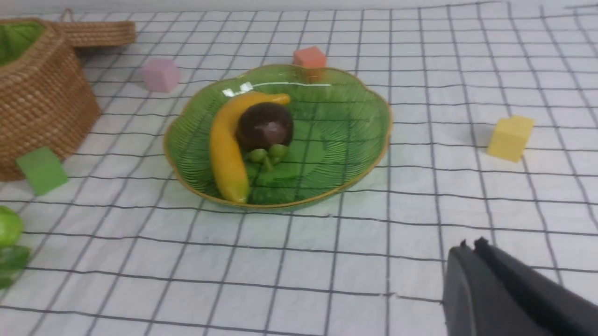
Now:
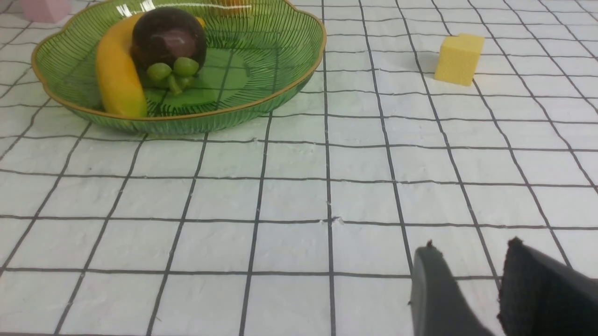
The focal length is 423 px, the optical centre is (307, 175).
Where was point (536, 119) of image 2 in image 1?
[575, 201]
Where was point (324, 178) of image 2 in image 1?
[384, 254]
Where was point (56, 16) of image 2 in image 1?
[169, 86]
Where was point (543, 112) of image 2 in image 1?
[582, 193]
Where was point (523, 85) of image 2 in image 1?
[568, 162]
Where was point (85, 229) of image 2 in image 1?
[206, 291]
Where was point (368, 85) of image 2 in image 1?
[427, 160]
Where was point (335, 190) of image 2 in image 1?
[393, 266]
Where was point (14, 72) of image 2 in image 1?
[142, 143]
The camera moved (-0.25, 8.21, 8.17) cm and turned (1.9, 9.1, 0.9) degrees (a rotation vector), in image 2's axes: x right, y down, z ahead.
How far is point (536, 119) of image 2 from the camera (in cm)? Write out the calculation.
Match in image 1: (575, 201)
Lens distortion: small
With the camera's turn undone = (575, 201) rotated by (-1.9, -9.1, -0.9) degrees = (490, 209)
Shift in y = 209 - 119 = 90 px
Pixels from centre = 209 - 175 = 34 px
Depth = (focal length * move down - pixels from centre * move ahead) / shift = (423 * 8.21 - 34 * 8.17) / 90 = (3472.83 - 277.78) / 90 = 3195.05 / 90 = 35.5 cm
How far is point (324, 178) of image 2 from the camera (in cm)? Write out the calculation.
Match in image 1: (384, 254)
Lens distortion: small
With the camera's turn undone = (384, 254) rotated by (-1.9, -9.1, -0.9) degrees = (318, 267)
Shift in y = 267 - 178 = 89 px
Pixels from centre = 267 - 175 = 92 px
Depth = (focal length * move down - pixels from centre * move ahead) / shift = (423 * 8.21 - 92 * 8.17) / 89 = (3472.83 - 751.64) / 89 = 2721.19 / 89 = 30.6 cm
